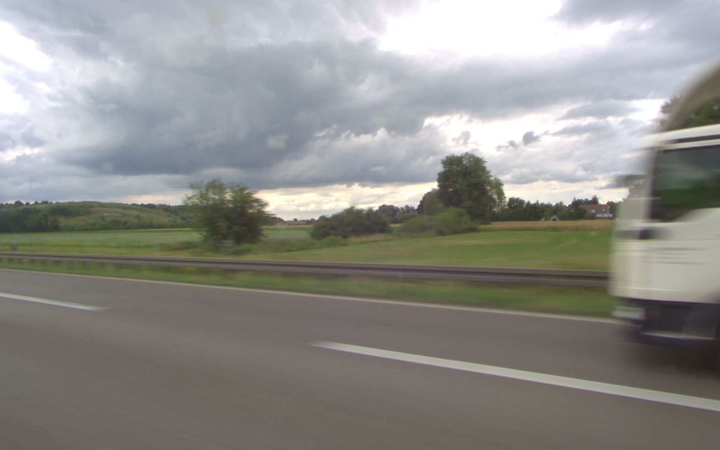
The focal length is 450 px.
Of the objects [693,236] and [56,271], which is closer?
[693,236]

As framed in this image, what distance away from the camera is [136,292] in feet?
40.3

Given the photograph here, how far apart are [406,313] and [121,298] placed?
710 centimetres

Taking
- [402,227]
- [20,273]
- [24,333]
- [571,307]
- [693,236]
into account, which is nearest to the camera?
[693,236]

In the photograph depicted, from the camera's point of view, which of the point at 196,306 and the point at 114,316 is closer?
the point at 114,316

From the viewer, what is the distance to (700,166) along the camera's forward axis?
4.36m

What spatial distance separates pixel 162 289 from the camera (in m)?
12.8

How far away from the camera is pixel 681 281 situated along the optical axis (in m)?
4.44

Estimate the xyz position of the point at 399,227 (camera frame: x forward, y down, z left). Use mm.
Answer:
(78681, 450, -7028)

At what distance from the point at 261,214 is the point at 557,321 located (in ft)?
154

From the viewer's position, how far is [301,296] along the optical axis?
11.0m

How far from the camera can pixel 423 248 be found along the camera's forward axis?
3880 centimetres

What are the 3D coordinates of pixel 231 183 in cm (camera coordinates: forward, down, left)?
(5438, -468, 1512)

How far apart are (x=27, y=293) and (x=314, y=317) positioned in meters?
9.22

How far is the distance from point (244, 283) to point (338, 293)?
11.5 feet

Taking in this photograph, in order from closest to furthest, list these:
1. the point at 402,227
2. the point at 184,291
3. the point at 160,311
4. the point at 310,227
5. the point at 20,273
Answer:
the point at 160,311, the point at 184,291, the point at 20,273, the point at 310,227, the point at 402,227

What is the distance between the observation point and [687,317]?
4.52 meters

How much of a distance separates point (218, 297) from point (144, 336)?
4054 millimetres

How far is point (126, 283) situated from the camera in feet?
47.7

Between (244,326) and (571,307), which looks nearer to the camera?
(244,326)

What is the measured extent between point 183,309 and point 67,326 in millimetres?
2033

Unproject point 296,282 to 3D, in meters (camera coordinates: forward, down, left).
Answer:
(13.84, 1.68, 1.92)

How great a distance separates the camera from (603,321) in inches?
289
